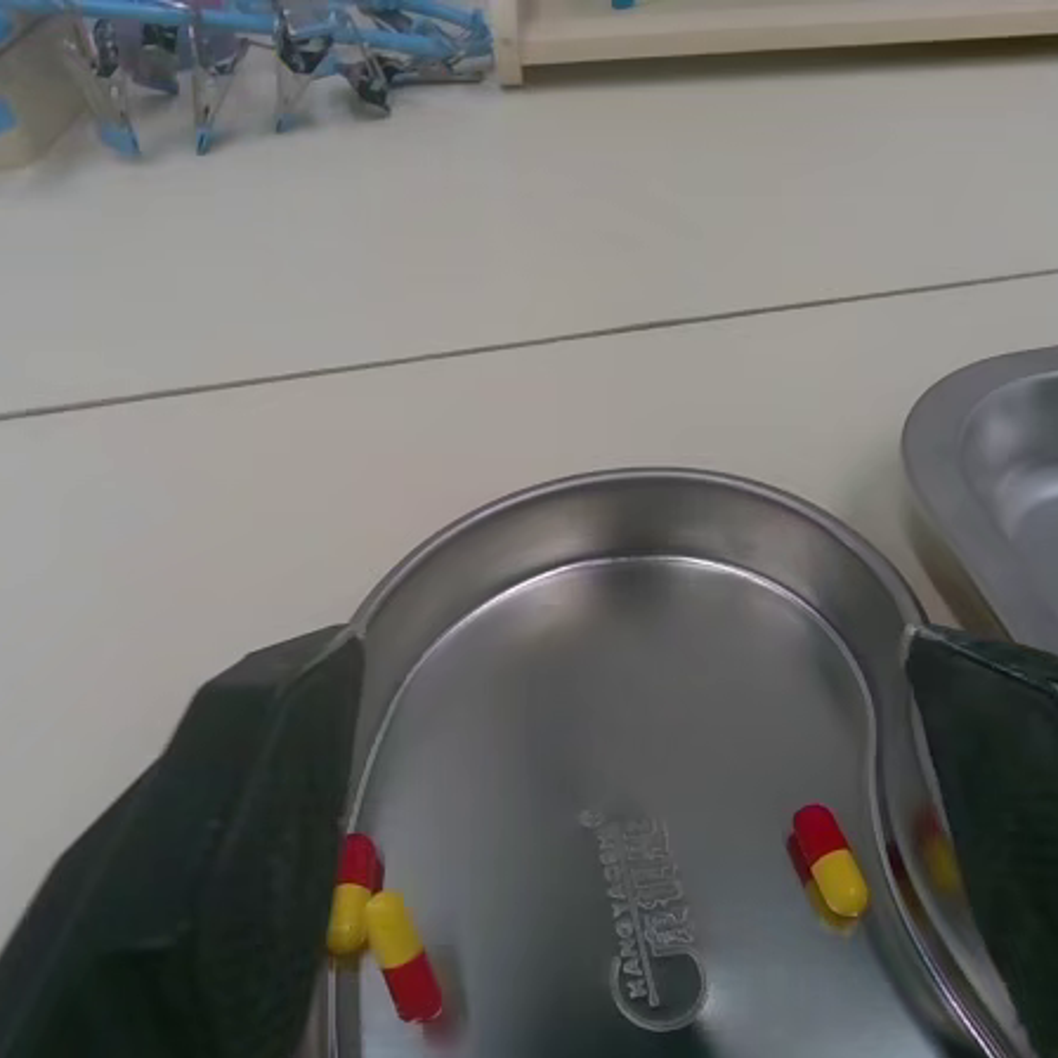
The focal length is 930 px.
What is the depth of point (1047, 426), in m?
0.218
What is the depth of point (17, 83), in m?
0.394
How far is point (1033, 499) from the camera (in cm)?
21.9
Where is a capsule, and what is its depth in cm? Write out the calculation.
Pixel: (400, 955)
Endpoints: (375, 895), (427, 1021)
Span in the image = √((427 - 375)² + (1021 - 895)²) = 136 px
True span ≈ 2.1 cm
Distance = focal length × true span / span in the image = 930 × 2.1 / 136 = 14.4 cm
